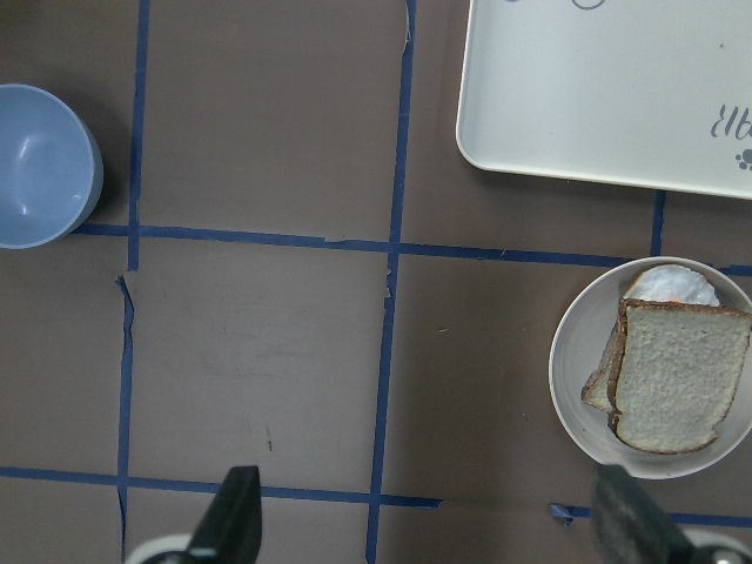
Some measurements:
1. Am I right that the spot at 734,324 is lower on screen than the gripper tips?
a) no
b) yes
a) no
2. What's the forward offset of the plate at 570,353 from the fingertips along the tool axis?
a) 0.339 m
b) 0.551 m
a) 0.339 m
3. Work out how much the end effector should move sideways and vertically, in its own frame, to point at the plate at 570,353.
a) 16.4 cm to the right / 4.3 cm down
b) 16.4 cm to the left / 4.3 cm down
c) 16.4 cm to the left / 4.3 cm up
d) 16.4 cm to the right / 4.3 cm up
a) 16.4 cm to the right / 4.3 cm down
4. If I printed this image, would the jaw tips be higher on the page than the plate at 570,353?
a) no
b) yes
a) no
